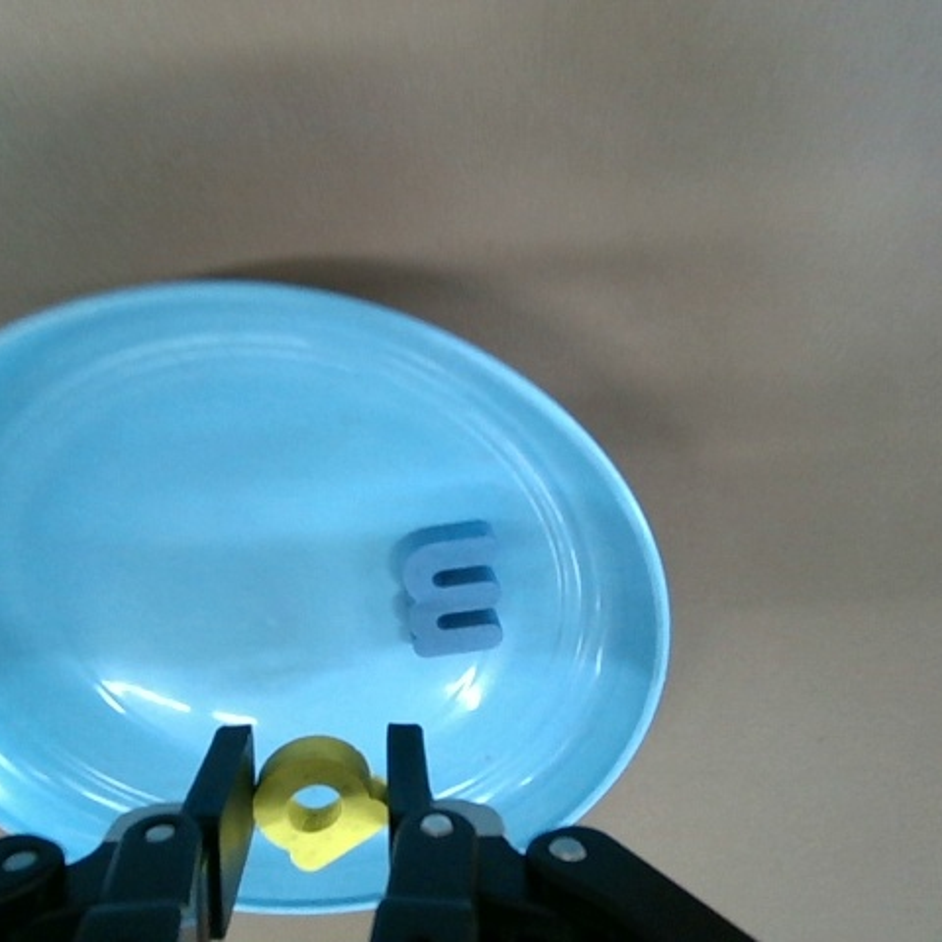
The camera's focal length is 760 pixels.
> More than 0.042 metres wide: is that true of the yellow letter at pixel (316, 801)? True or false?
False
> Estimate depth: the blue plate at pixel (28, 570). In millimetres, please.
From the lens, the blue plate at pixel (28, 570) is about 194 millimetres away.
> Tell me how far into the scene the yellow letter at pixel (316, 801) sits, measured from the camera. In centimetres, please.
From the viewpoint of this photo, the yellow letter at pixel (316, 801) is 15.4 centimetres away.
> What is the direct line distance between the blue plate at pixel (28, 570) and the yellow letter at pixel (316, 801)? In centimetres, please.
Straight-line distance, the blue plate at pixel (28, 570) to the yellow letter at pixel (316, 801): 9.6 centimetres.
